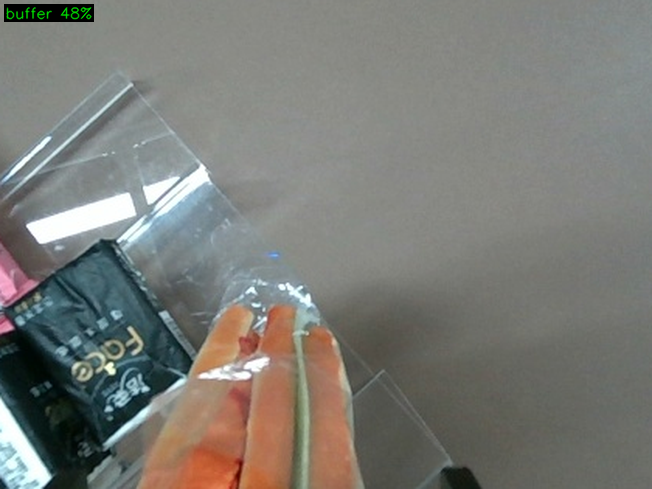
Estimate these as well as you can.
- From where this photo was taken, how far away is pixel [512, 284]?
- ~37.0 cm
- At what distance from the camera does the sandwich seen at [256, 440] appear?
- ~14.8 cm
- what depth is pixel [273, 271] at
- ~36.5 cm
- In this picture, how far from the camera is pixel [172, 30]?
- ~36.5 cm
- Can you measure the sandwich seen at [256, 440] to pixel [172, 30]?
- ~29.2 cm
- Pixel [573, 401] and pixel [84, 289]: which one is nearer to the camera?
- pixel [84, 289]
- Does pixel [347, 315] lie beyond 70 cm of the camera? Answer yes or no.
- no
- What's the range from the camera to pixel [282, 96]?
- ~36.7 cm
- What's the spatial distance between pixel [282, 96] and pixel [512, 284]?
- ~18.2 cm
